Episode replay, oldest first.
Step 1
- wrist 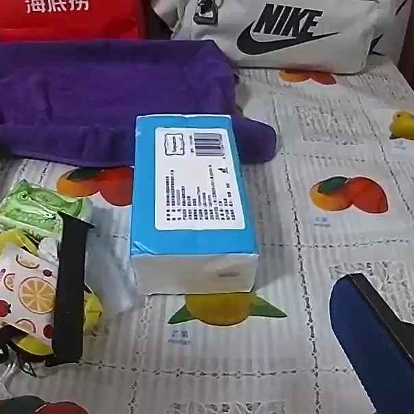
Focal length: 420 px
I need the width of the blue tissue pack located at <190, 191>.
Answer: I'd estimate 87 mm.
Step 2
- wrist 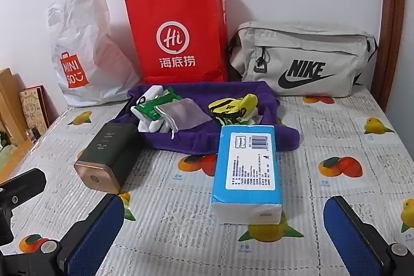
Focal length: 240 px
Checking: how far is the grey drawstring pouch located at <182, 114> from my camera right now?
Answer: 506 mm or so.
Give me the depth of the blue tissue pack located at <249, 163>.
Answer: 335 mm.
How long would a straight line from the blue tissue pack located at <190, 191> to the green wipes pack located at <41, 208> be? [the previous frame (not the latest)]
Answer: About 123 mm apart.
